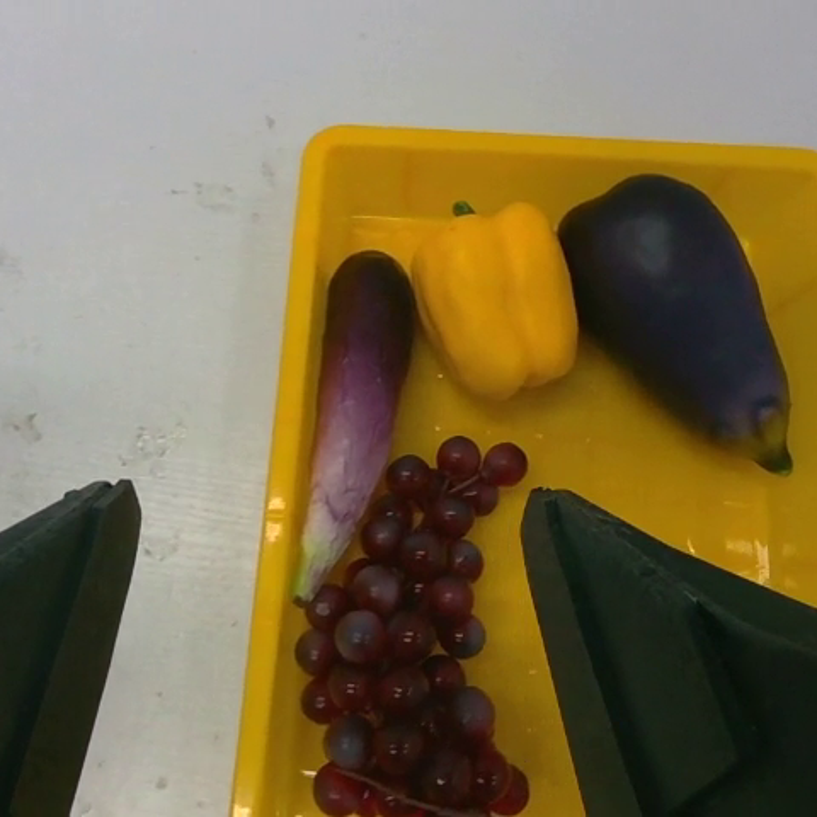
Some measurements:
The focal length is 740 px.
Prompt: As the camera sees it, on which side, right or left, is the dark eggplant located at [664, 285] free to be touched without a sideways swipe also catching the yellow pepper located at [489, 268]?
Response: Right

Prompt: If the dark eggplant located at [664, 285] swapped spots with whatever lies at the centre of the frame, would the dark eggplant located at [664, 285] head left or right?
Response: Left

